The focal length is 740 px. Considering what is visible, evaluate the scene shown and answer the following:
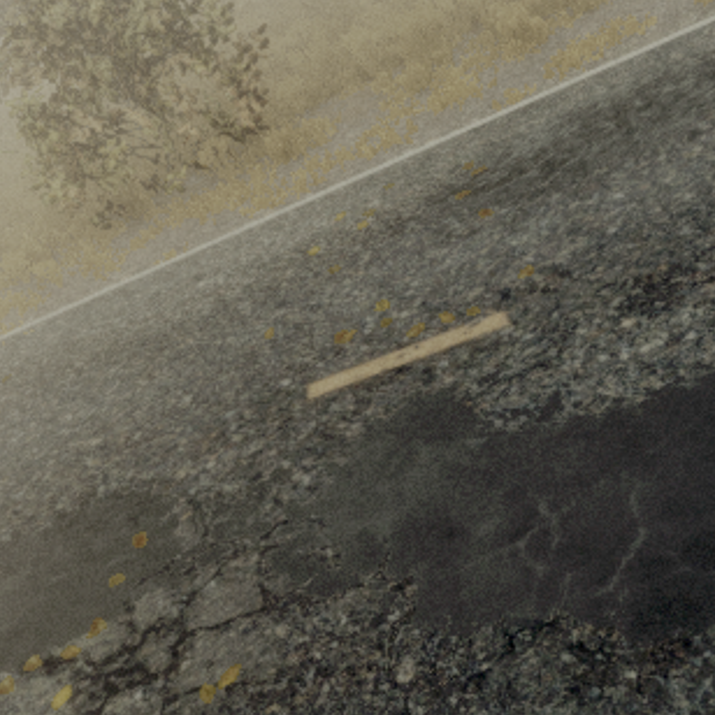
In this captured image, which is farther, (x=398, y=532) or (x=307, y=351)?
(x=307, y=351)

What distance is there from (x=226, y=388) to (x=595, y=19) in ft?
21.6

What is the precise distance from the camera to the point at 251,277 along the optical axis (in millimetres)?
7554

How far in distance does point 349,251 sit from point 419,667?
4.33 meters

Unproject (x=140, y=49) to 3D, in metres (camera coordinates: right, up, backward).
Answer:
(-2.71, 3.77, -9.87)

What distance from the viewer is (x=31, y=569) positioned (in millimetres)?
5372

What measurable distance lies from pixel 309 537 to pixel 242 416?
1517 millimetres

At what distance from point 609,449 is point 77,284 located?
8.14m

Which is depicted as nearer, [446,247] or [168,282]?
[446,247]

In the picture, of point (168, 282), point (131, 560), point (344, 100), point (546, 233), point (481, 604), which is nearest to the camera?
point (481, 604)

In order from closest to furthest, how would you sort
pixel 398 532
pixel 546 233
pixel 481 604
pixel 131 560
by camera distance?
pixel 481 604 < pixel 398 532 < pixel 131 560 < pixel 546 233

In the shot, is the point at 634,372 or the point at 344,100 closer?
the point at 634,372

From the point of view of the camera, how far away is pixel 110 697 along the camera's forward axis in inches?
165

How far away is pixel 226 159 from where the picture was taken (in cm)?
1048

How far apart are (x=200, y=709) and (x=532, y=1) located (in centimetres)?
946

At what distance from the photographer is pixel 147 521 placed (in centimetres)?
523

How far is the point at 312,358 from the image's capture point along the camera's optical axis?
19.4 feet

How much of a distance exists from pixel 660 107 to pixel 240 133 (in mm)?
5687

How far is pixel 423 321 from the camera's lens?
5.65 m

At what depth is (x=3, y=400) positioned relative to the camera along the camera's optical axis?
783 cm

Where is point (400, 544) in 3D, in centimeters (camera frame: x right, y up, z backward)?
(25, -108, -414)

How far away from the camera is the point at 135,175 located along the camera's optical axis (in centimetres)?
1127

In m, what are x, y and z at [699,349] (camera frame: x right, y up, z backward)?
(1.97, 0.03, -4.31)
